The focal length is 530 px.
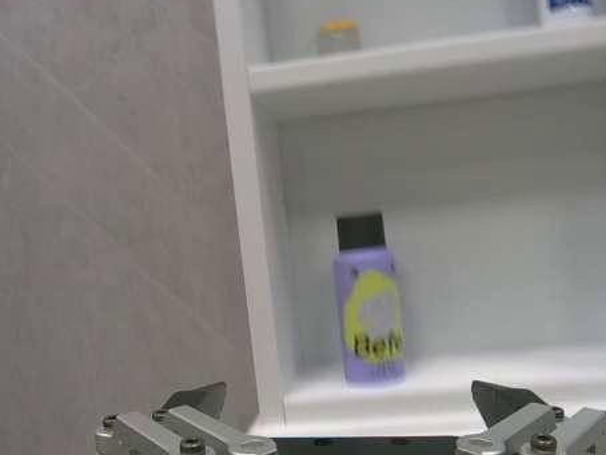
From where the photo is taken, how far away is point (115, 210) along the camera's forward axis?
49.7cm

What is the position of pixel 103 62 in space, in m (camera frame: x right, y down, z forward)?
(-0.182, -0.150, 0.498)

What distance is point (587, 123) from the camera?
0.427 metres

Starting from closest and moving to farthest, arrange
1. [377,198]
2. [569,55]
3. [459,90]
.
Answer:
[569,55]
[459,90]
[377,198]

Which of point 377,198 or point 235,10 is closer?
point 235,10

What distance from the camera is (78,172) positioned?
19.79 inches

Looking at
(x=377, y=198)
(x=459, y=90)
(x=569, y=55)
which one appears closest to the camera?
(x=569, y=55)

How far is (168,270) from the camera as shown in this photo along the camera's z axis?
48.7 cm

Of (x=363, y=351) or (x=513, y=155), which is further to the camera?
(x=513, y=155)

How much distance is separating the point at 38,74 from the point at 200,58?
0.158 meters

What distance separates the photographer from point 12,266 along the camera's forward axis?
51.4 cm

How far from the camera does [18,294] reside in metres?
0.513

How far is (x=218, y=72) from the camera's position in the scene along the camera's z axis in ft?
1.572

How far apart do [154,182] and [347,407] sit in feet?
0.887

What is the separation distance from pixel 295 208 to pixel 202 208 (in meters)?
0.087

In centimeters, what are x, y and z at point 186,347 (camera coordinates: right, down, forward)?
(-10.8, 11.2, 48.4)

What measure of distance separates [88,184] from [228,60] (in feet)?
0.682

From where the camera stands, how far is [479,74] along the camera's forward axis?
38.2cm

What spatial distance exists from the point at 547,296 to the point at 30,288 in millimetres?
477

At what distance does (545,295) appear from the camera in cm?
43.2

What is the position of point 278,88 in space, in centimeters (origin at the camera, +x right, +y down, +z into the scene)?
(-1.7, -9.8, 38.4)

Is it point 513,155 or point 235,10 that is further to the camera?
point 513,155

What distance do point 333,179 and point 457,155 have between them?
107 millimetres
